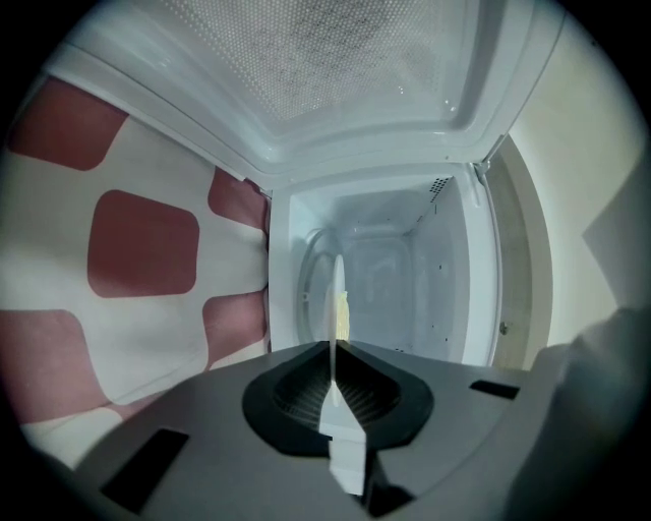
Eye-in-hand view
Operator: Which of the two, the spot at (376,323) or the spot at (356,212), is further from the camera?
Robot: The spot at (376,323).
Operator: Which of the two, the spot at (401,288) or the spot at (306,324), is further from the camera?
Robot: The spot at (401,288).
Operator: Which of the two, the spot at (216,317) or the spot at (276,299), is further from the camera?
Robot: The spot at (276,299).
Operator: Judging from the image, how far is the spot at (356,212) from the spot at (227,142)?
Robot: 22.5 cm.
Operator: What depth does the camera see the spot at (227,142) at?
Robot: 8.6 cm.
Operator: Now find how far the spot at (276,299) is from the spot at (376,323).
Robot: 28.8 cm.
